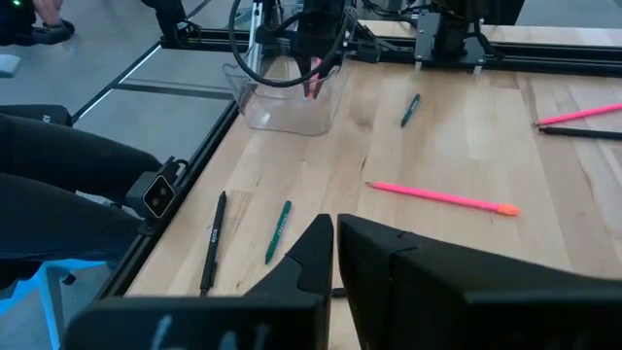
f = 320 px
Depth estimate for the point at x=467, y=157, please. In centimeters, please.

45.4 centimeters

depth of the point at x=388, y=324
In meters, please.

0.069 meters

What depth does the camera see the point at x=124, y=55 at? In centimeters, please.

270.4 centimeters

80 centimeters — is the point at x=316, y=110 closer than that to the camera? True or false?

True

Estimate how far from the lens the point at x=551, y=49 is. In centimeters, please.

59.1 centimeters

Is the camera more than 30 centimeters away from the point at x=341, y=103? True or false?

True

